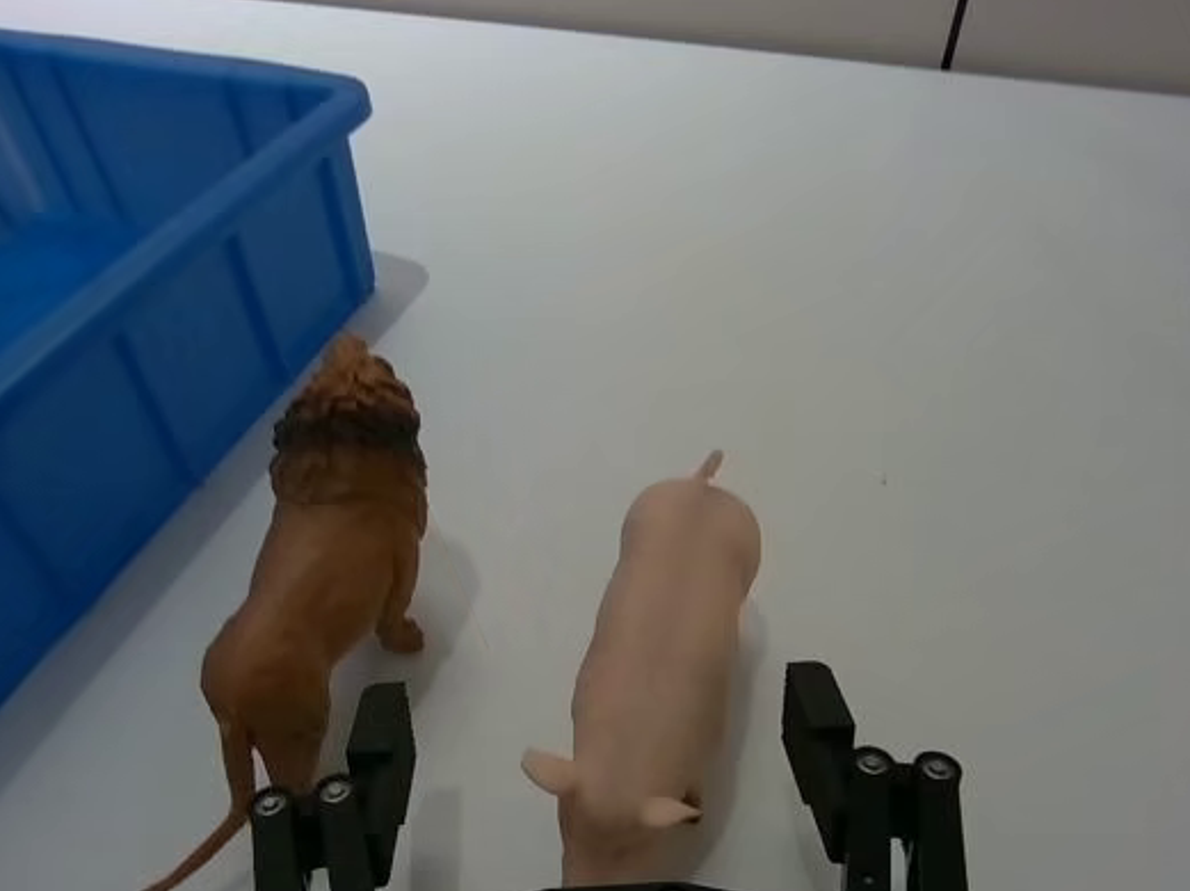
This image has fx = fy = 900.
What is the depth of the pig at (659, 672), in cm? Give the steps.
Physical size ≈ 3.0 cm
Edge pixels: (586, 654), (734, 692)
Size in pixels = √((734 − 586)² + (692 − 654)²) = 153 px
Distance from the camera = focal length × physical size ÷ size in pixels = 900 × 3.0 ÷ 153 = 17.6 cm
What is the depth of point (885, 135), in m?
0.39
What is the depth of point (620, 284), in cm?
32.2
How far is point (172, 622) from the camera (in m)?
0.23
